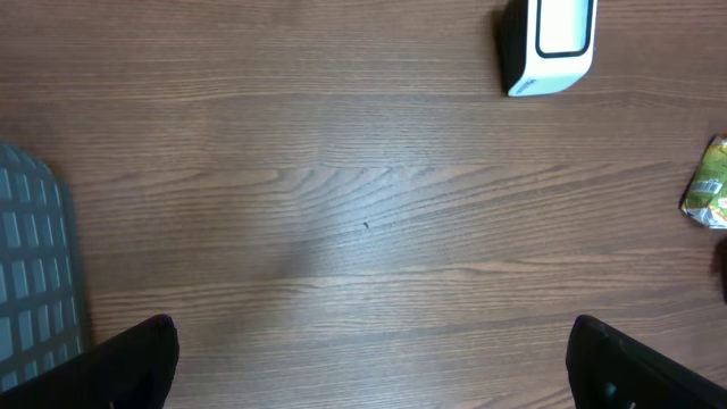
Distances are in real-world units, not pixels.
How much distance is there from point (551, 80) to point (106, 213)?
526 millimetres

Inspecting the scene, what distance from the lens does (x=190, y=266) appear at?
1.306ft

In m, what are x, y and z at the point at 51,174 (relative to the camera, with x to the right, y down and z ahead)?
(-0.292, -0.029, 0.340)

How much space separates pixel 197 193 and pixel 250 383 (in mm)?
216

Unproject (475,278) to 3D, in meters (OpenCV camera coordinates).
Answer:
(0.135, 0.090, 0.455)

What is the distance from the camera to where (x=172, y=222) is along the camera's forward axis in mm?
398

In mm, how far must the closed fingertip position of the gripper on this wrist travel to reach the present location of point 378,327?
352

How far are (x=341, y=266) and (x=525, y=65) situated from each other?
0.314 meters

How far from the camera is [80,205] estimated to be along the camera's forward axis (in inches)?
15.09

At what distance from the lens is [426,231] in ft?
1.470

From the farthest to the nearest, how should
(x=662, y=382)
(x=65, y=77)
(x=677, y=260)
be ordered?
(x=677, y=260), (x=65, y=77), (x=662, y=382)

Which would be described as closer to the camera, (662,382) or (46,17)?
(662,382)

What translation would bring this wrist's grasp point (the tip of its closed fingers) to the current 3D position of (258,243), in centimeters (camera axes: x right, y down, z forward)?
(-11.9, 0.9, 31.7)

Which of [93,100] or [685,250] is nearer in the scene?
[93,100]

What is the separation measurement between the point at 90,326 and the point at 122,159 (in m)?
0.176

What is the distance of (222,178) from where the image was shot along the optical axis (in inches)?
16.16

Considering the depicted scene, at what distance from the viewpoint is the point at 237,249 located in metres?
0.408

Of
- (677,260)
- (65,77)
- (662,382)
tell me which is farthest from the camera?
(677,260)

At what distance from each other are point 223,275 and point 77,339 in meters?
0.136

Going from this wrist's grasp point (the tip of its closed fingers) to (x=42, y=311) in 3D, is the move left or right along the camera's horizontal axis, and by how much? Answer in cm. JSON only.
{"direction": "left", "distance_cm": 24.9}

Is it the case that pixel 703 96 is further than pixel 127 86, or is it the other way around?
pixel 703 96

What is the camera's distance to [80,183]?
385mm

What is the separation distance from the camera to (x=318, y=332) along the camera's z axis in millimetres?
417

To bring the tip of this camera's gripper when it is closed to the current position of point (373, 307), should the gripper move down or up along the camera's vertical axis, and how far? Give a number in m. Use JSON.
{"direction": "down", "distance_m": 0.085}

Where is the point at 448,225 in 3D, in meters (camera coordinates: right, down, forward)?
(0.101, 0.024, 0.453)

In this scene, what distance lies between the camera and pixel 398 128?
0.451 m

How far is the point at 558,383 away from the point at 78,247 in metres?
0.578
